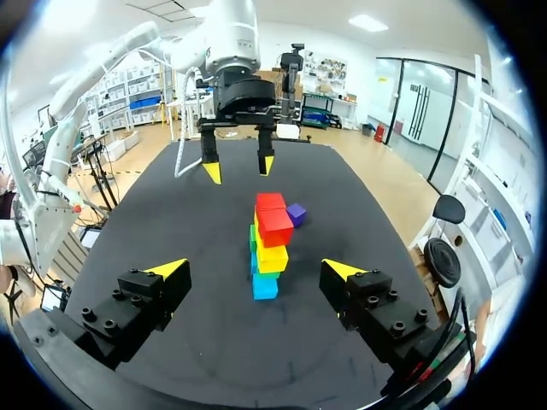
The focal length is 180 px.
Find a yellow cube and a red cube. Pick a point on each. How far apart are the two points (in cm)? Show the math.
Yellow cube: pixel (272, 258), depth ≈ 19.1 cm
Red cube: pixel (276, 228), depth ≈ 18.5 cm
Difference across the image ≈ 3.5 cm
Depth difference = 19.1 − 18.5 = 0.6 cm
Distance = √(difference across the image² + depth difference²) = √(3.5² + 0.6²) = 3.6 cm
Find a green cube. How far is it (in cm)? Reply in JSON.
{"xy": [251, 238], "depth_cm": 24.9}
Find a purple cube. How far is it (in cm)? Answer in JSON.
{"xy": [297, 213], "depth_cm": 33.5}
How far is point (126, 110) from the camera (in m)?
2.936
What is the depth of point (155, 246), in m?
0.277
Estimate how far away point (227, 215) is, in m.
0.357
